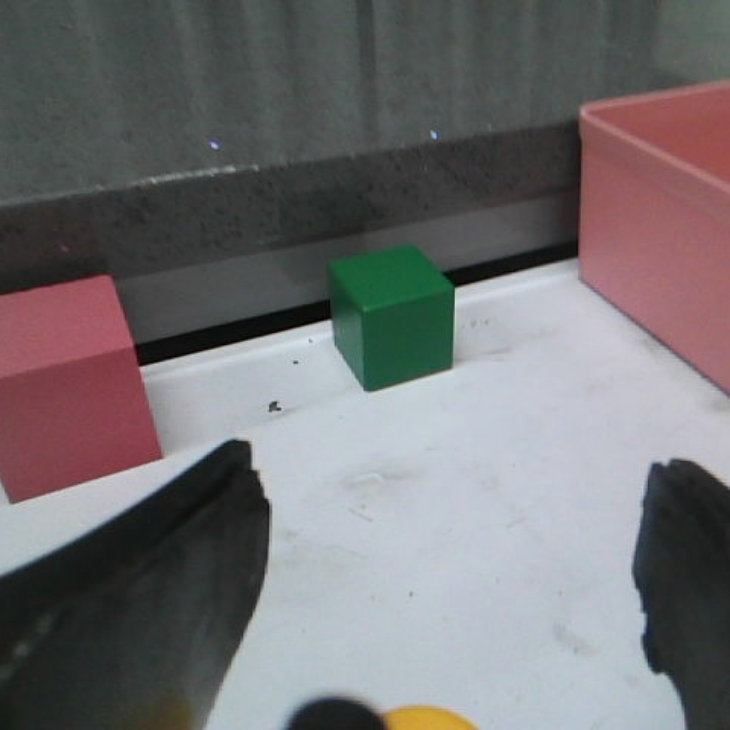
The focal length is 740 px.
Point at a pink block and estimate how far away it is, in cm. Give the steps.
Pixel: (66, 418)
Edge pixels: (31, 291), (80, 481)
Size in pixels = sqrt((80 - 31)^2 + (481 - 291)^2) = 196 px
Real size: about 8.2 cm
Depth = focal length * real size / size in pixels = 740 * 8.2 / 196 = 31.0 cm
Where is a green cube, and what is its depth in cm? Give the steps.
Pixel: (391, 295)
Edge pixels: (381, 251), (406, 379)
Size in pixels = sqrt((406 - 381)^2 + (379 - 251)^2) = 130 px
Real size: about 6.7 cm
Depth = focal length * real size / size in pixels = 740 * 6.7 / 130 = 38.1 cm
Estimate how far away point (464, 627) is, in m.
0.265
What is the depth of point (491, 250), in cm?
45.5
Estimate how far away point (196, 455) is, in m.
0.329
